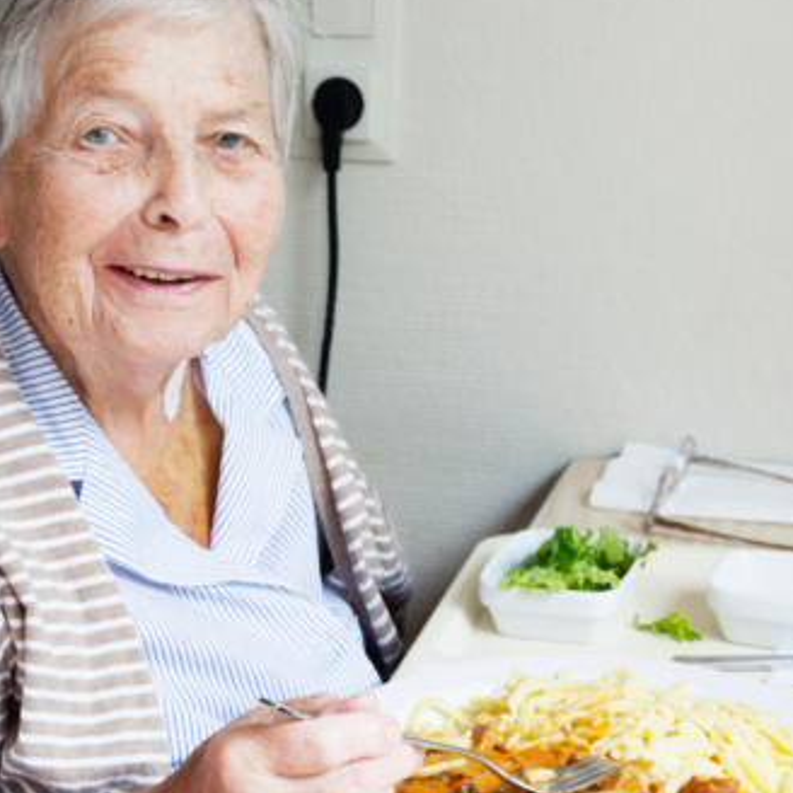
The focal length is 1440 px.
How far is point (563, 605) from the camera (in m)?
1.156
